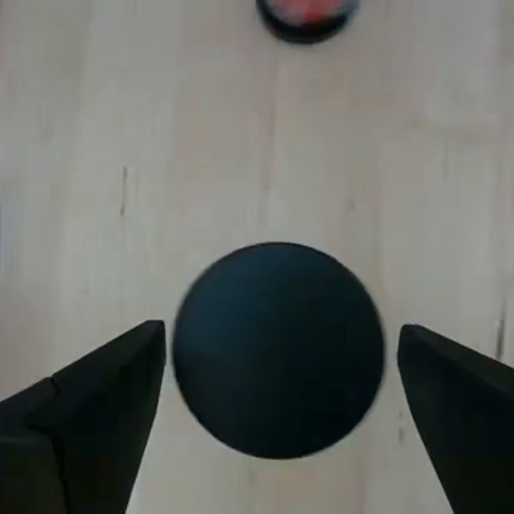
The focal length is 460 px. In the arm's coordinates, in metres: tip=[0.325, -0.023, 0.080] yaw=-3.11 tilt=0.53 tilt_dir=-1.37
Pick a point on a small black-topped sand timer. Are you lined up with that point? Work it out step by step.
Small black-topped sand timer: at (279, 349)
Spot straight below the gripper: (279, 342)
Gap right in the image: about 0.000 m
Gap up in the image: about -0.001 m
Image right, in the arm's axes = (cos(yaw), sin(yaw)) = (cos(-3.11), sin(-3.11)) = (-1.000, -0.032)
Image up, in the arm's axes = (-sin(yaw), cos(yaw)) = (0.032, -1.000)
Move = gap right * image right + gap up * image up = 0.000 * (-1.000, -0.032) + (-0.001) * (0.032, -1.000) = (0.000, 0.001) m
Target = tip + move = (0.325, -0.023) + (0.000, 0.001) = (0.325, -0.022) m
Length of the move = sqrt(0.000^2 + 0.001^2) = 0.001 m
Lined up (within 0.02 m)? 0.001 < 0.02, so yes
